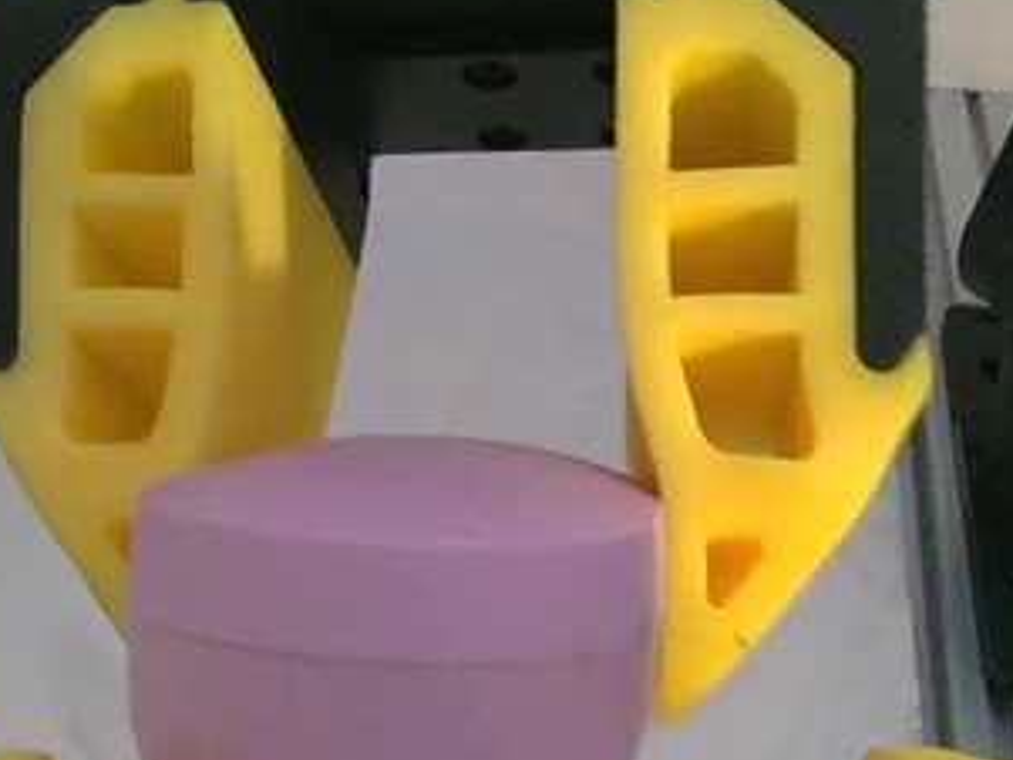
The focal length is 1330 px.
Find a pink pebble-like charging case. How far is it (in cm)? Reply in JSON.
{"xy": [395, 630], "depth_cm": 8.1}
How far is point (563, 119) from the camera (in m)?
0.166
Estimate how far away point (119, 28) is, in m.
0.119
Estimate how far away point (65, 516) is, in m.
0.116
